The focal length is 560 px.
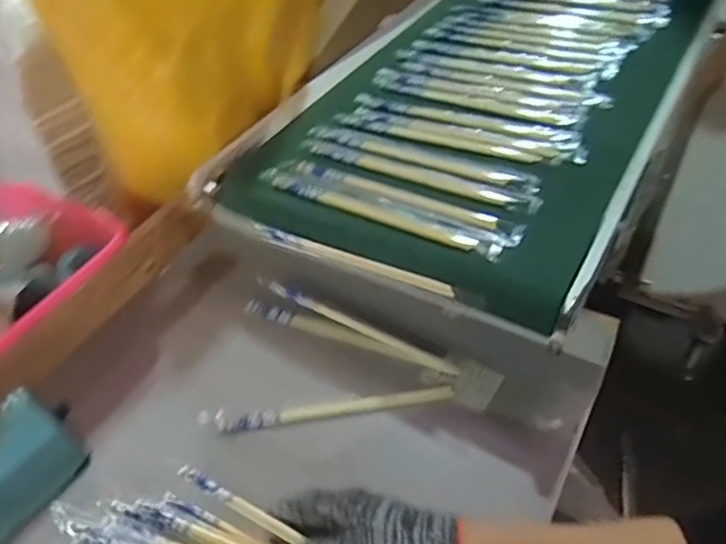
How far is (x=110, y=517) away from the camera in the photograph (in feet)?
1.477

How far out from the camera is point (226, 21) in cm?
63.6

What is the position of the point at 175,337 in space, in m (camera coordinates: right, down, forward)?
(-0.207, 0.072, 0.615)

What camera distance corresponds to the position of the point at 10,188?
69.1 cm

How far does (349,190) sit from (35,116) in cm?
55.6

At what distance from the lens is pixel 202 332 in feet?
2.022

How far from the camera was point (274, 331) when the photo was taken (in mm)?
609

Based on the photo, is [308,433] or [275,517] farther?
[308,433]

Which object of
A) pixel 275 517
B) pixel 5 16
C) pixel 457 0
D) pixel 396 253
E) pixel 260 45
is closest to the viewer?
pixel 275 517

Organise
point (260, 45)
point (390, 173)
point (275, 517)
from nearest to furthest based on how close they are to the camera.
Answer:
1. point (275, 517)
2. point (390, 173)
3. point (260, 45)

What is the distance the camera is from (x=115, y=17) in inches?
23.03

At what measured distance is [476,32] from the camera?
816 millimetres

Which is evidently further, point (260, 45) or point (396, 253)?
point (260, 45)

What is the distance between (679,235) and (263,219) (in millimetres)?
761

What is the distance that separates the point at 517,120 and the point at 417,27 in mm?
273

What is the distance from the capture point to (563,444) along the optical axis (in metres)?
0.492

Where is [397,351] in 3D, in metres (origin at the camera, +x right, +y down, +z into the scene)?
(0.034, 0.080, 0.564)

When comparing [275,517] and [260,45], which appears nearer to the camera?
[275,517]

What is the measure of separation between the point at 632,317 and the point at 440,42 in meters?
0.695

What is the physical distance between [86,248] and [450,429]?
0.455 m

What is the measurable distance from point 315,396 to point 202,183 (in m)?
0.270

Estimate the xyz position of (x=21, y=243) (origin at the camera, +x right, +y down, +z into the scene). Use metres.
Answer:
(-0.414, -0.034, 0.669)

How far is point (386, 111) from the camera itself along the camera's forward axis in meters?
0.675
